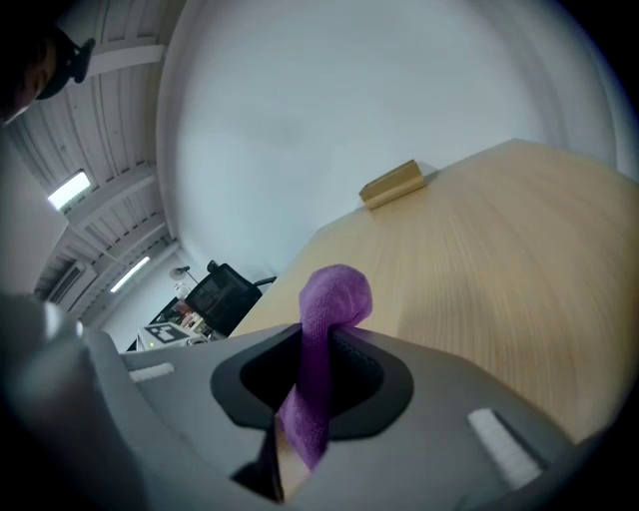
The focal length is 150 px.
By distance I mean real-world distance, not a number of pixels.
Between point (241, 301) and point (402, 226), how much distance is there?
124.6 centimetres

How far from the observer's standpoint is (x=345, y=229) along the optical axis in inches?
22.74

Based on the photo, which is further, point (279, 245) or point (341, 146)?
point (279, 245)

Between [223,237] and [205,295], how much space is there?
2.519ft

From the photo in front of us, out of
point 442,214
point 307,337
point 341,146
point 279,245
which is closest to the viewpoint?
point 307,337

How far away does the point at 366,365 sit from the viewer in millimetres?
64

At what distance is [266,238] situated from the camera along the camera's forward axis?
1.187 metres

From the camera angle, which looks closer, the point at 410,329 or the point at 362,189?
the point at 410,329

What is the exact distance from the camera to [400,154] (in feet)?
1.556

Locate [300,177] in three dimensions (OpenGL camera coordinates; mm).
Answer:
(-97, 381, -732)

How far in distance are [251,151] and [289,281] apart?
2.566 ft

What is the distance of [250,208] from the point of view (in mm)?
1056

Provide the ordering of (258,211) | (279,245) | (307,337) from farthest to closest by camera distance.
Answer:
1. (279,245)
2. (258,211)
3. (307,337)

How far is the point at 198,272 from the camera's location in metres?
3.151

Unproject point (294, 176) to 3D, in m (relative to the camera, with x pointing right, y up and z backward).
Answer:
(-0.130, 0.394, -0.744)

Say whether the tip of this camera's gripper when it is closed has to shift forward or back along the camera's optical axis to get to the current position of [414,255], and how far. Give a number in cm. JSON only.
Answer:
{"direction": "forward", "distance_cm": 12.6}

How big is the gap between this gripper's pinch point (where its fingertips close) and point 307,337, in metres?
0.014

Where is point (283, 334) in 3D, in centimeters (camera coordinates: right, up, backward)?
(-2.2, -5.3, -8.6)

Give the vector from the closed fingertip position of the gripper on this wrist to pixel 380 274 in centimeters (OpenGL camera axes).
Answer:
(11.8, 1.0, -15.0)

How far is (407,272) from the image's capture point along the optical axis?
216 millimetres

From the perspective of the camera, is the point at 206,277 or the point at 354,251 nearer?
the point at 354,251

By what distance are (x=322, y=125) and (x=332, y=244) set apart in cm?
50.1

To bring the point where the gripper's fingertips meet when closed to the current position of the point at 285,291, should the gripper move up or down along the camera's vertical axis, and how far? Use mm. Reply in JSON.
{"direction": "down", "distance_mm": 78}

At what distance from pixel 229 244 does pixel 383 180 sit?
5.478 feet

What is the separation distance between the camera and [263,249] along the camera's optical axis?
130.7cm

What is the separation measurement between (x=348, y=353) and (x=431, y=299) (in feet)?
0.475

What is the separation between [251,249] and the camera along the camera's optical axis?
1.405m
